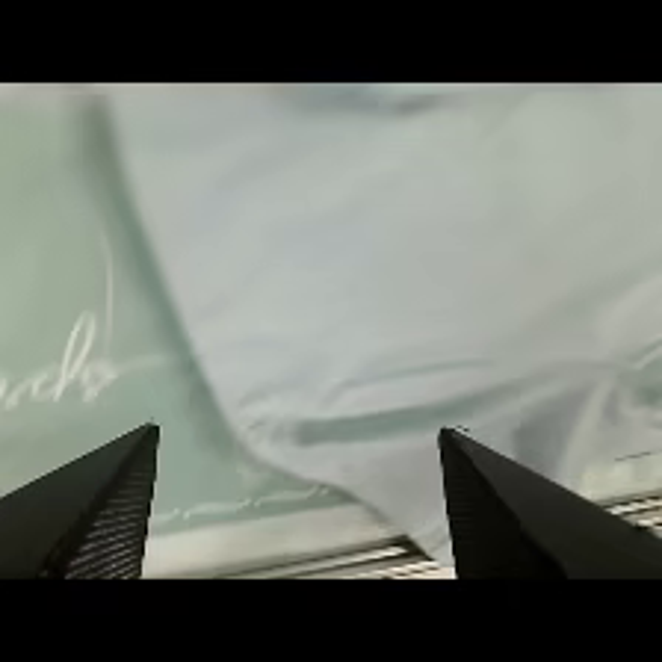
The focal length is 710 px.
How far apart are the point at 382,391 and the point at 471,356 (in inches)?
1.68

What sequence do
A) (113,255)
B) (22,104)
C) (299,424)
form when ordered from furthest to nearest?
(299,424), (113,255), (22,104)

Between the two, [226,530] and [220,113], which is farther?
[226,530]

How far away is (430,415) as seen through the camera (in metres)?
0.345

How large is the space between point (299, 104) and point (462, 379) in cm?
16.7

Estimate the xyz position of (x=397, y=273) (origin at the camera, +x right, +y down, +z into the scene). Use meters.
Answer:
(0.034, -0.026, 0.270)

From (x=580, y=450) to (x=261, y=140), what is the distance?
0.946 ft

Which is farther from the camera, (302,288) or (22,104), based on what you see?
(302,288)

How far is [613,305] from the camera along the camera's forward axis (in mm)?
319

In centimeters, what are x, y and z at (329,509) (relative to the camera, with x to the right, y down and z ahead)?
(1.1, 9.1, 38.5)

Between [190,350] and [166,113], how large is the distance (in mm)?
98

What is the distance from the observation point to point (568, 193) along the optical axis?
26.4 cm

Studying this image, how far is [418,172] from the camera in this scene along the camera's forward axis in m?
0.239

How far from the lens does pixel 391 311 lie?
0.933ft

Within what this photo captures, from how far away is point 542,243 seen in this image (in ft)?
0.914

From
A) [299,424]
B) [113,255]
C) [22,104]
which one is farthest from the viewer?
[299,424]

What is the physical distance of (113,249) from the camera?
230 millimetres

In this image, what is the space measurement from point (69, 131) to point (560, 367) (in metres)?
0.249

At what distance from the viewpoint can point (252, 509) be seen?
36.6cm

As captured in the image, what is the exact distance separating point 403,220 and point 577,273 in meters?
0.092

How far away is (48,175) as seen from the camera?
0.206 metres

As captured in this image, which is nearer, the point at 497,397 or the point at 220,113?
the point at 220,113

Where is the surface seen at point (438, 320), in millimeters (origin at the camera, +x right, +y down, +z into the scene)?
(54, -9, 296)
